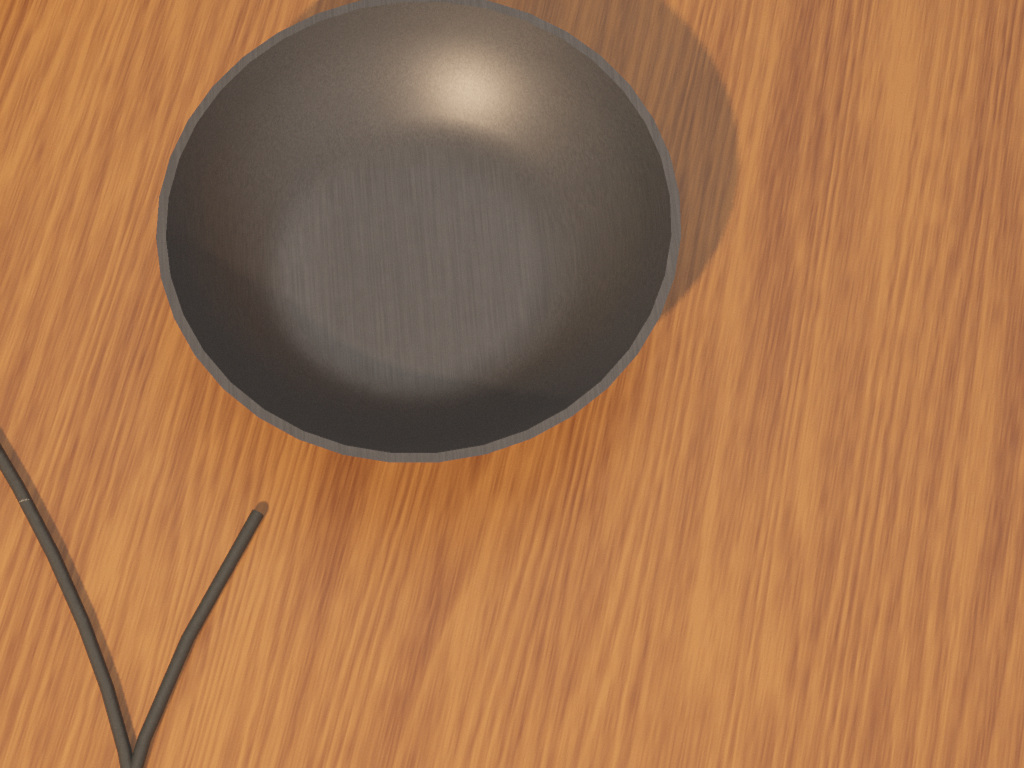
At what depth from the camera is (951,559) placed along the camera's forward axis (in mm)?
600

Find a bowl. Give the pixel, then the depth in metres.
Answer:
(418, 228), 0.639 metres

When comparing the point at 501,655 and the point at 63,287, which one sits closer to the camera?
the point at 501,655

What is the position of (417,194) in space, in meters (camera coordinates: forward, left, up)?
(0.644, 0.031, 0.062)

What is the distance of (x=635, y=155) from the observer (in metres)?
0.620

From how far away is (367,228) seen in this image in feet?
2.097

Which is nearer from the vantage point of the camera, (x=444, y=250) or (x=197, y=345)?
(x=197, y=345)

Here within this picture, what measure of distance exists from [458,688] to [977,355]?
0.648 feet

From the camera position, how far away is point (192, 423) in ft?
2.027

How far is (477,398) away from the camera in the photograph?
61.1 centimetres

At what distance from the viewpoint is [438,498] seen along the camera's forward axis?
608 millimetres

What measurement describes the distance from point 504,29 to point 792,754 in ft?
0.808

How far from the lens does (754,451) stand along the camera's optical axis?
0.614 metres

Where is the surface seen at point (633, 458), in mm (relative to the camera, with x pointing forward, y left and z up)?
(613, -38, -23)

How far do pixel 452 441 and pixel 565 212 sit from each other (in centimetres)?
9.6

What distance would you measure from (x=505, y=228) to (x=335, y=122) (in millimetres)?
67

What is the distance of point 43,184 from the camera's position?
25.60 inches

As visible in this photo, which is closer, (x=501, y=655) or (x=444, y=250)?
(x=501, y=655)
